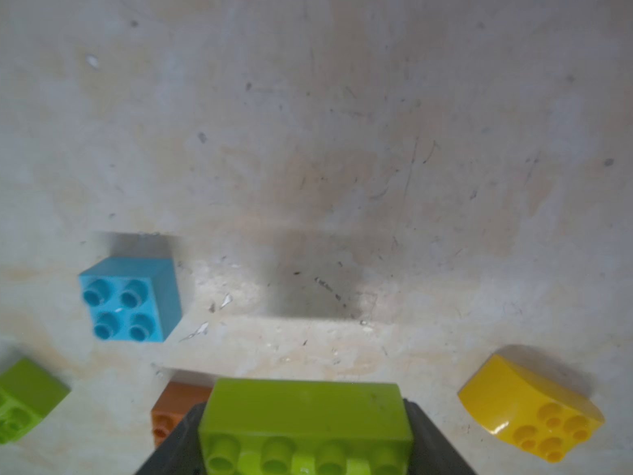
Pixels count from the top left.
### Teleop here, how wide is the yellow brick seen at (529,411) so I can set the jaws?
Width-wise, the yellow brick seen at (529,411) comes in at 3.5cm.

